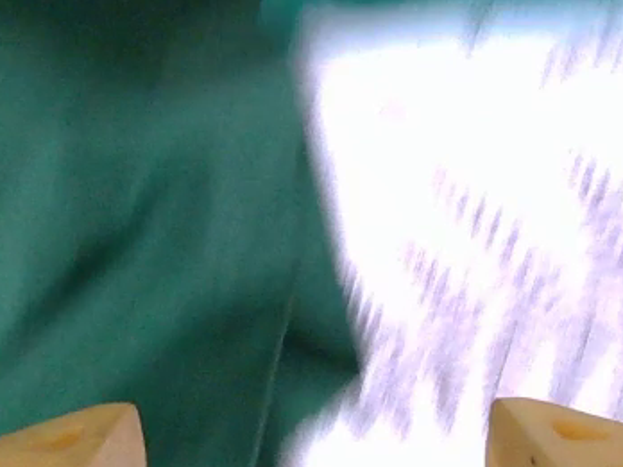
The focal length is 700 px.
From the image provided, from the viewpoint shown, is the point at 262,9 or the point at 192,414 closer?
the point at 262,9

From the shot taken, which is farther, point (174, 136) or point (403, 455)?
point (403, 455)

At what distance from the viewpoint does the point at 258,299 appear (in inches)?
7.88

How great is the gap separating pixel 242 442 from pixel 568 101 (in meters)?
0.136

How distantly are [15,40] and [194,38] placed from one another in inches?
1.84

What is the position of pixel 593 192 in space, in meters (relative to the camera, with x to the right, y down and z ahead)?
(0.082, -0.012, 0.203)

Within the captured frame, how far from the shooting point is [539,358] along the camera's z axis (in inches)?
8.37

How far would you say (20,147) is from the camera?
0.606ft

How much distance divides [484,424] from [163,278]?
0.344 feet

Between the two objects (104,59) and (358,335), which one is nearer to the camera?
(104,59)

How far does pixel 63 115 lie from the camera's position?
7.24 inches

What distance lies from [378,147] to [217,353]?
74mm

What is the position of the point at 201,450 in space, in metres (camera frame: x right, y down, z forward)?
(-0.032, 0.062, 0.207)

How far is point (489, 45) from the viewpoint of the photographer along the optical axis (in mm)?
191

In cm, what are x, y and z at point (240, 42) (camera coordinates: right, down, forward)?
(-1.9, -5.1, 18.3)

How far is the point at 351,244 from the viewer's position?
19.9 cm

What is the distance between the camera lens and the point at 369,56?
18.8cm

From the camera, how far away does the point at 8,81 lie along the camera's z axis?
180 mm

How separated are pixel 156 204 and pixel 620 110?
13.4cm

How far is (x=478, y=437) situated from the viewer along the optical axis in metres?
0.216

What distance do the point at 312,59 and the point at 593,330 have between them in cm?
11.6
